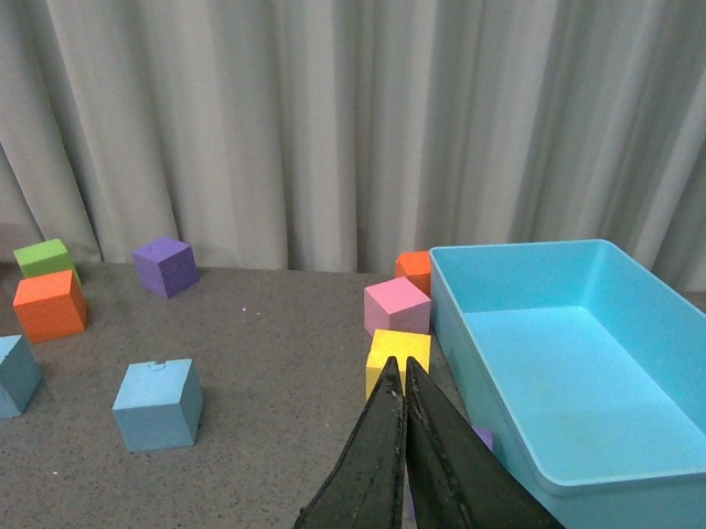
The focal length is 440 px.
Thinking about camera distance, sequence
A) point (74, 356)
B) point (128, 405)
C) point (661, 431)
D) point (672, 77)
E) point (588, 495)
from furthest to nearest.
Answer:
point (672, 77) > point (74, 356) > point (661, 431) > point (128, 405) > point (588, 495)

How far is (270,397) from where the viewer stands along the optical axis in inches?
18.28

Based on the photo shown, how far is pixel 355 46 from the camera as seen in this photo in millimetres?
564

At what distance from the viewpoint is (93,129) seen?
573 mm

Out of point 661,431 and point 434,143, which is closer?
point 661,431

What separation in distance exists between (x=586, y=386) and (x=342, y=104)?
44.7 centimetres

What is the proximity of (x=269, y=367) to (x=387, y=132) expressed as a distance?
0.363m

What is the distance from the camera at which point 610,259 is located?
55.1 centimetres

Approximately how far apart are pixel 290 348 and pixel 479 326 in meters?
0.242

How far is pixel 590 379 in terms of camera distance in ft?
1.588

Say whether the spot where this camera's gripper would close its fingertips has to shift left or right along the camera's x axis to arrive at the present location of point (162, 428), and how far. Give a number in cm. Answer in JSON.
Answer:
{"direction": "left", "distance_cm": 18.0}

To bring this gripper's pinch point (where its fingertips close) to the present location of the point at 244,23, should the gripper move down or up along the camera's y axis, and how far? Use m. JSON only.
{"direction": "up", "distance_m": 0.321}

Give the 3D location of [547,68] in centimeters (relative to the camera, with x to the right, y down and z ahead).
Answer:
(24.1, -25.0, 54.2)

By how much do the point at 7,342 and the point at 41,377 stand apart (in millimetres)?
64

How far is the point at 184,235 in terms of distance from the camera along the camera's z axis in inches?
27.62

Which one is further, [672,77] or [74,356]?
[672,77]

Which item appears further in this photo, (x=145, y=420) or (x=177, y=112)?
(x=177, y=112)

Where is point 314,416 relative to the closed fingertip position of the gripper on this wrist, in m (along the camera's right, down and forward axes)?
(-0.047, 0.125, 0.342)

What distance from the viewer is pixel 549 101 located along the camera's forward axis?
1.943ft

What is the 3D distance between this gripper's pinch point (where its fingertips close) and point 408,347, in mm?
342

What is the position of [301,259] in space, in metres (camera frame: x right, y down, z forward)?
(-0.086, -0.017, 0.730)

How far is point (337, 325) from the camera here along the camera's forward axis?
0.571m

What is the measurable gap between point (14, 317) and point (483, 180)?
0.684 metres

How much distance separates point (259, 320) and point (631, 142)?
563 millimetres

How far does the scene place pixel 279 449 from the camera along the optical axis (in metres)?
0.409

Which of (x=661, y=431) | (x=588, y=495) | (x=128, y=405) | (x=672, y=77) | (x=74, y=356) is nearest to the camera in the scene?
(x=588, y=495)

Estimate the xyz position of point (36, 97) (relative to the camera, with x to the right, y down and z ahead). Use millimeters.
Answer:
(-419, -229, 576)
